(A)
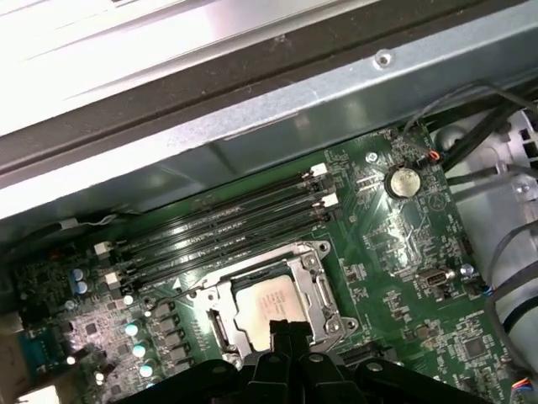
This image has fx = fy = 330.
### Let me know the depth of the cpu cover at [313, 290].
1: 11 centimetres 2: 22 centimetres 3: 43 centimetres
2

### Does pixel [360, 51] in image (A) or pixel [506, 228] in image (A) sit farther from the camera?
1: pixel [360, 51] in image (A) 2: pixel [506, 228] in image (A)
2

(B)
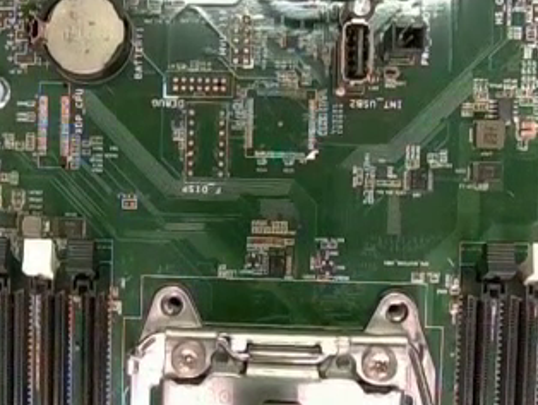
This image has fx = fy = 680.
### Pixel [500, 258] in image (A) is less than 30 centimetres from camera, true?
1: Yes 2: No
1

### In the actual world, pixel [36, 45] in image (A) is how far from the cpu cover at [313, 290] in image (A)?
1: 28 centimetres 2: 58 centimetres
1

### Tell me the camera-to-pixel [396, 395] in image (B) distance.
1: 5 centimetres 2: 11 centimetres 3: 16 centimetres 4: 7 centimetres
3

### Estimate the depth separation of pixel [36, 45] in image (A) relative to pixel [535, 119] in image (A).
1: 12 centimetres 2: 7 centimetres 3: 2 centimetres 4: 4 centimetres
4

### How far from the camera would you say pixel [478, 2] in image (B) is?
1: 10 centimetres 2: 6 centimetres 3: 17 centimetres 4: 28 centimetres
3

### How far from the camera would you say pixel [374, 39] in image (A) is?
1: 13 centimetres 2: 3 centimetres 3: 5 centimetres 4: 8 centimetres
4

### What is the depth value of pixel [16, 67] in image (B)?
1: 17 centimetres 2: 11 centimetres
1

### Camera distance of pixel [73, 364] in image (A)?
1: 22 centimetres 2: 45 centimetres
1

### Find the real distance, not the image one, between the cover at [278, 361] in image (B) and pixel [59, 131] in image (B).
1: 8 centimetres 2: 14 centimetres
1

